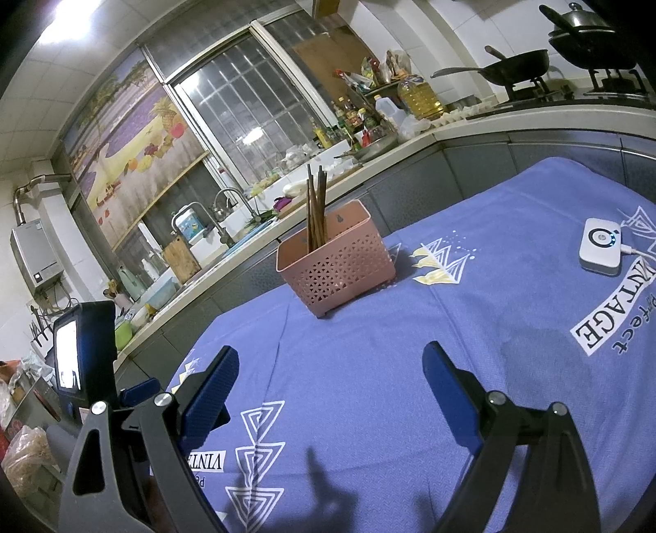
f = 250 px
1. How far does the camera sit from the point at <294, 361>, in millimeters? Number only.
350
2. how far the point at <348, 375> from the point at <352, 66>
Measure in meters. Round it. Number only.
1.66
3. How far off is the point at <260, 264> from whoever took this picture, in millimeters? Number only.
925
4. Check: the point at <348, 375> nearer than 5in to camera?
no
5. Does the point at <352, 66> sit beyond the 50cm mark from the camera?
yes
